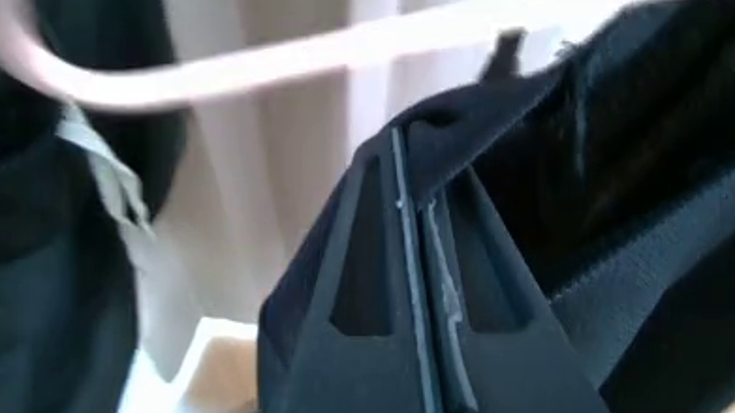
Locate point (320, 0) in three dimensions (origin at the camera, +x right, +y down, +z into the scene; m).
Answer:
(-0.053, -0.232, 0.672)

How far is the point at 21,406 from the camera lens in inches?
14.15

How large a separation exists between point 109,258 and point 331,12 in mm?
397

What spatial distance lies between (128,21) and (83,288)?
18.7 centimetres

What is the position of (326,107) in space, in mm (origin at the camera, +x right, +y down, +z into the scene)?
(-57, -136, 826)

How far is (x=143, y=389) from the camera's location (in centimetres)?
115.5

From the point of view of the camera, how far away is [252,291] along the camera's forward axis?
1.169 m

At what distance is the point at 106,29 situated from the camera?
15.57 inches

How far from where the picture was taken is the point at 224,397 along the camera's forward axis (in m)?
1.163

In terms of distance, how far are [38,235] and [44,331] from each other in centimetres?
7.1

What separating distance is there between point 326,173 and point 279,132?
0.123 metres

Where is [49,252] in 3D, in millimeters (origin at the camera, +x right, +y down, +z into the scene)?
(-193, 27, 369)

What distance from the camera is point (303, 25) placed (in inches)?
27.27

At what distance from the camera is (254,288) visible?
3.821 ft

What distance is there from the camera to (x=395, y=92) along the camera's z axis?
0.848 metres

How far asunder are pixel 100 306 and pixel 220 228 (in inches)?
22.07

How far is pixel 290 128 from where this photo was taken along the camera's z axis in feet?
2.764
